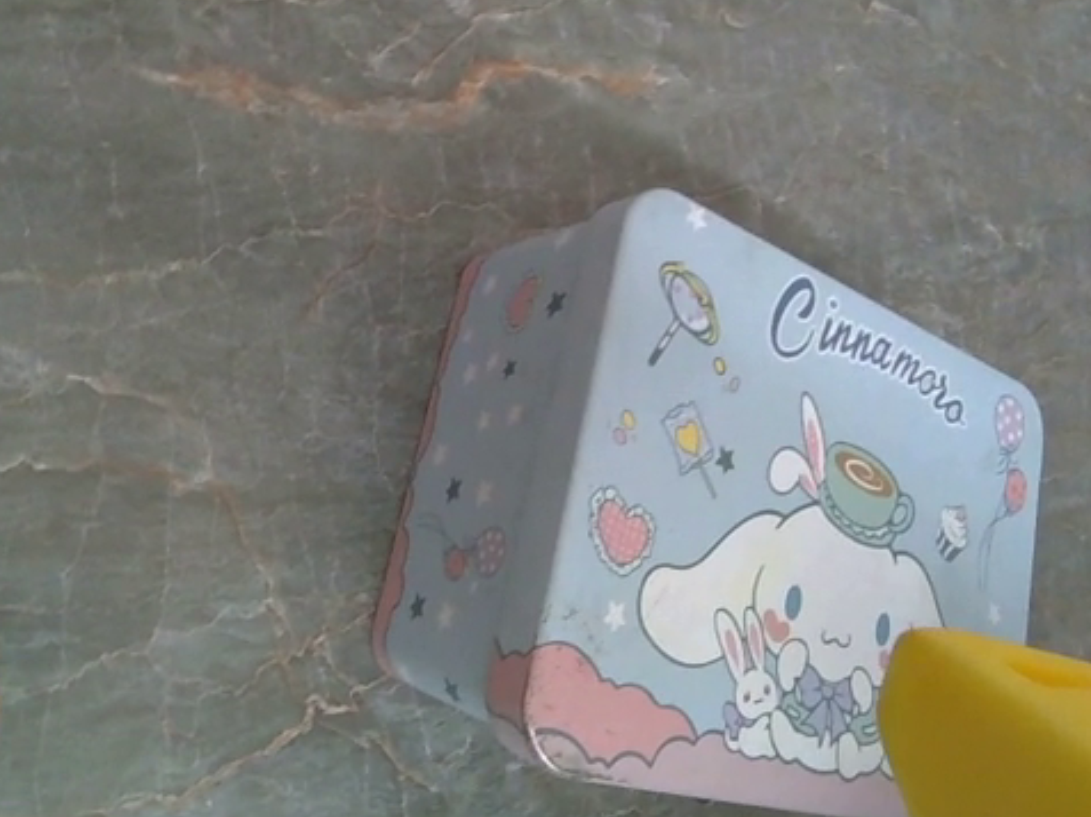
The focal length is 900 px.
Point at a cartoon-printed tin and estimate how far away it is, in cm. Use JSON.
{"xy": [703, 472], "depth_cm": 20.3}
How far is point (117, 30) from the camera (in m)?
0.22
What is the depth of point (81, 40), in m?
0.22
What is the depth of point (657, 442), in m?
0.20
